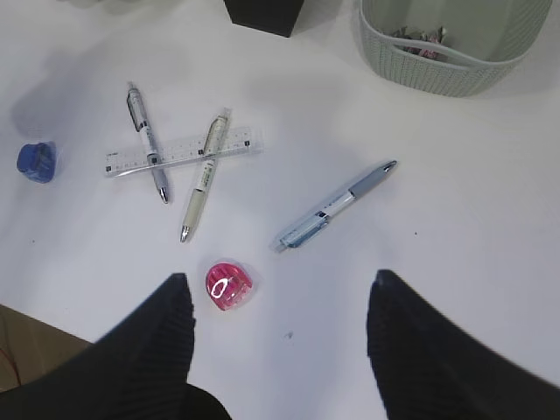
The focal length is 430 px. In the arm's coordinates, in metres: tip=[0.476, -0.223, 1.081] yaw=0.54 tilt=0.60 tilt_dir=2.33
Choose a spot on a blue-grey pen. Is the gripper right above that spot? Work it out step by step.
Blue-grey pen: pixel (318, 222)
Spot straight below the gripper: (317, 268)
Offset right in the image: about 0.002 m
Offset up in the image: about 0.043 m
Image right, in the arm's axes = (cos(yaw), sin(yaw)) = (cos(0.54), sin(0.54)) = (0.858, 0.514)
Image up, in the arm's axes = (-sin(yaw), cos(yaw)) = (-0.514, 0.858)
Move = offset right * image right + offset up * image up = 0.002 * (0.858, 0.514) + 0.043 * (-0.514, 0.858) = (-0.020, 0.038) m
Goal = tip + move = (0.476, -0.223) + (-0.020, 0.038) = (0.456, -0.185) m
Length of the move = sqrt((-0.020)^2 + 0.038^2) = 0.043 m
Lined up (within 0.02 m)? 0.043 >= 0.02, so no
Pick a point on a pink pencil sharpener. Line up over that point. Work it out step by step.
Pink pencil sharpener: pixel (228, 283)
Spot straight below the gripper: (317, 268)
Offset right in the image: about -0.083 m
Offset up in the image: about -0.013 m
Image right, in the arm's axes = (cos(yaw), sin(yaw)) = (cos(0.54), sin(0.54)) = (0.858, 0.514)
Image up, in the arm's axes = (-sin(yaw), cos(yaw)) = (-0.514, 0.858)
Move = offset right * image right + offset up * image up = -0.083 * (0.858, 0.514) + (-0.013) * (-0.514, 0.858) = (-0.065, -0.054) m
Goal = tip + move = (0.476, -0.223) + (-0.065, -0.054) = (0.411, -0.277) m
Length of the move = sqrt((-0.065)^2 + (-0.054)^2) = 0.085 m
Lined up already (within 0.02 m)? 0.085 >= 0.02, so no
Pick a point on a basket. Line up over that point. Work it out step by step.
Basket: pixel (493, 32)
Spot straight below the gripper: (317, 268)
Offset right in the image: about 0.183 m
Offset up in the image: about 0.238 m
Image right, in the arm's axes = (cos(yaw), sin(yaw)) = (cos(0.54), sin(0.54)) = (0.858, 0.514)
Image up, in the arm's axes = (-sin(yaw), cos(yaw)) = (-0.514, 0.858)
Move = offset right * image right + offset up * image up = 0.183 * (0.858, 0.514) + 0.238 * (-0.514, 0.858) = (0.035, 0.298) m
Goal = tip + move = (0.476, -0.223) + (0.035, 0.298) = (0.511, 0.075) m
Length of the move = sqrt(0.035^2 + 0.298^2) = 0.300 m
Lined up already (within 0.02 m)? 0.300 >= 0.02, so no
